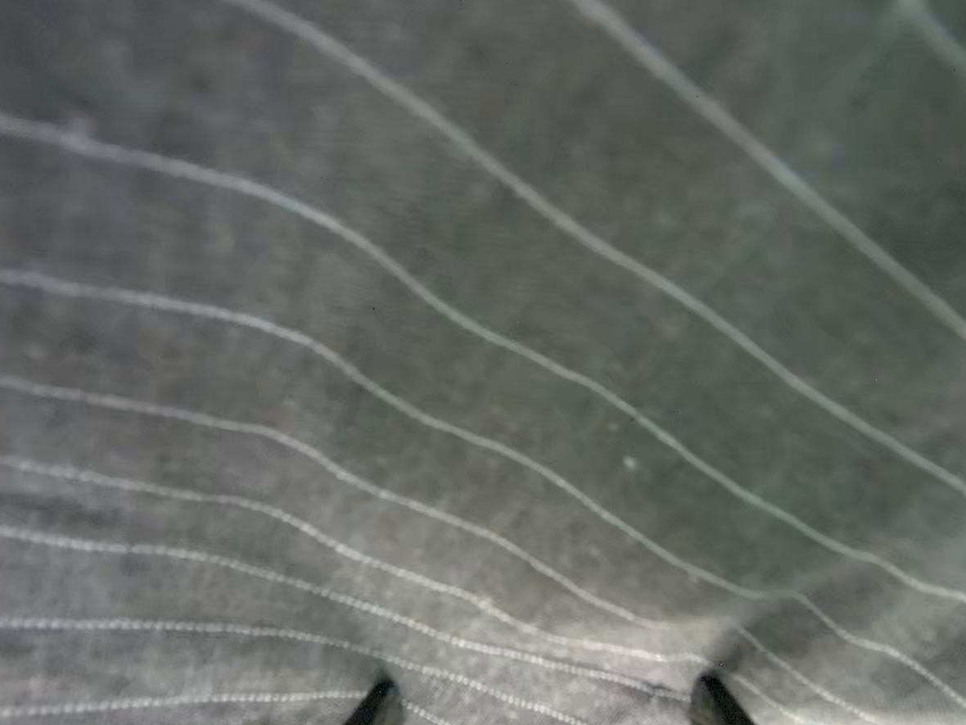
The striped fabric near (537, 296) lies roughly 7.1cm from the fingertips.
